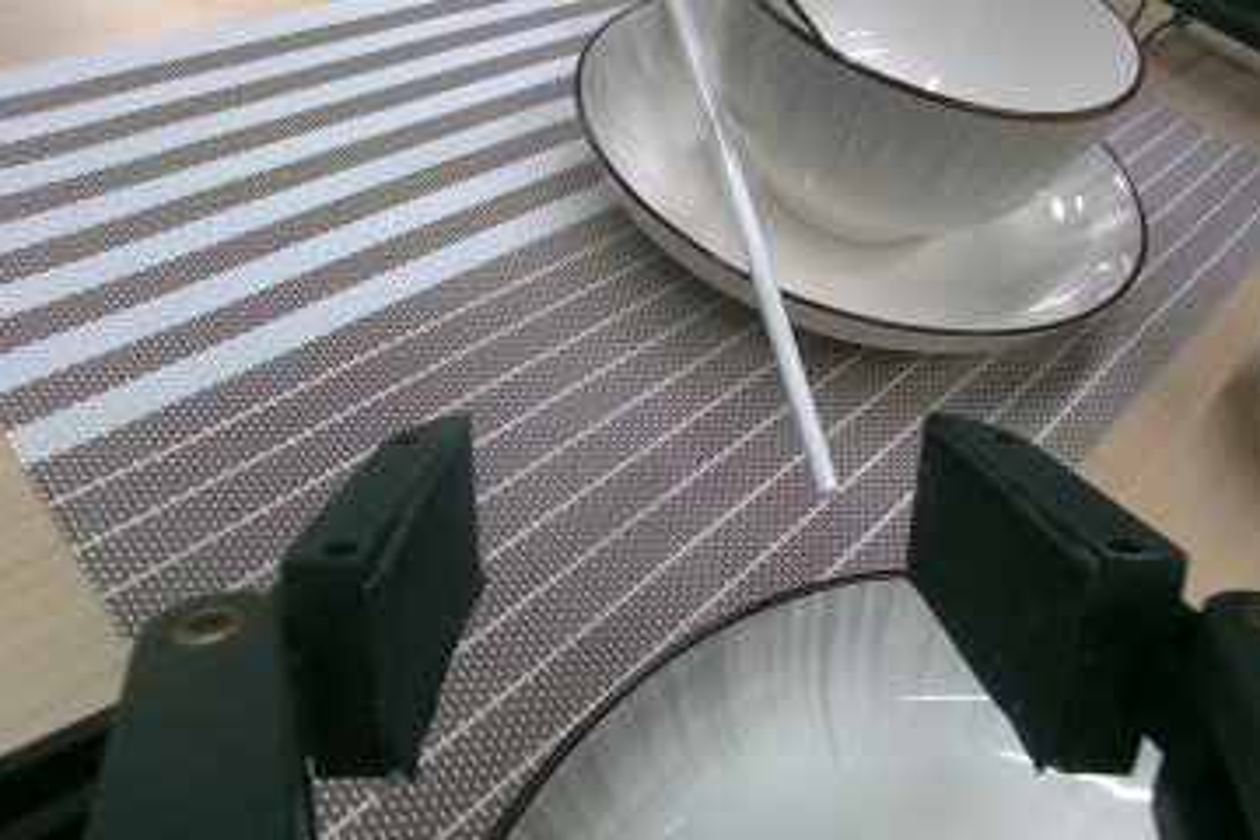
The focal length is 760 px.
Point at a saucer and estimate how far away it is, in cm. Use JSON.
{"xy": [985, 288], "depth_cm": 23.6}
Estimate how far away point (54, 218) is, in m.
0.204
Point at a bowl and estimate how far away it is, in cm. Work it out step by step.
Pixel: (908, 120)
Endpoints: (733, 120), (1104, 120)
Apparent size = 1104 - 733 = 371 px
True size: about 9.0 cm
Depth = focal length * true size / apparent size = 760 * 9.0 / 371 = 18.4 cm
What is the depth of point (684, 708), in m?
0.120
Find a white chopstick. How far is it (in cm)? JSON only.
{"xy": [810, 418], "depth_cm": 15.5}
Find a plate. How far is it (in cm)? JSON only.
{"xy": [810, 726], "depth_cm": 13.3}
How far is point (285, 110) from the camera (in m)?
0.247
